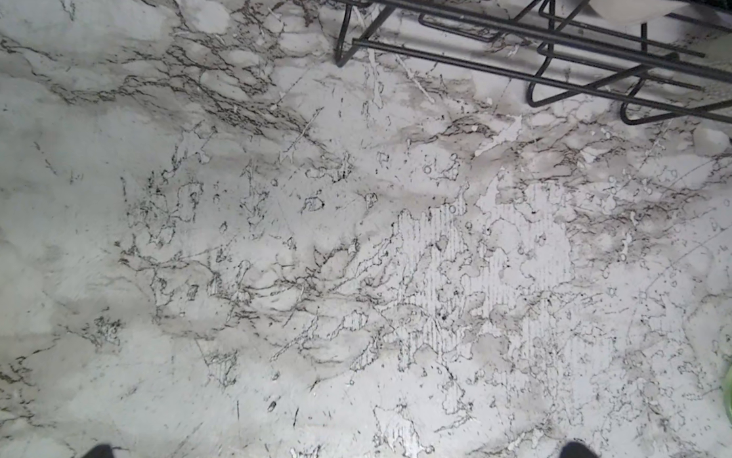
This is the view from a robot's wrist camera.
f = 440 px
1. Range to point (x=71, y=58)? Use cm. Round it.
24 centimeters
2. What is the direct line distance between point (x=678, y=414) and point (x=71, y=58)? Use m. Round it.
0.47 meters
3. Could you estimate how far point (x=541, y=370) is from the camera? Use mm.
316 millimeters
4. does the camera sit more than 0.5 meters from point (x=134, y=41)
no
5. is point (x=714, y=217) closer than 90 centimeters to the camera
yes
